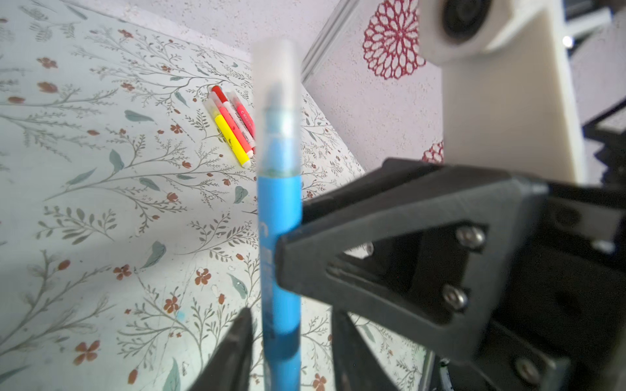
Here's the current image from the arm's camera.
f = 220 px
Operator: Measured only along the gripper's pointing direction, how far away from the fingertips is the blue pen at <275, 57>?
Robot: About 0.008 metres along the axis.
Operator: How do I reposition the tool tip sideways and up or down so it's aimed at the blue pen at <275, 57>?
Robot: Move the gripper 0.005 metres to the left and 0.092 metres up.
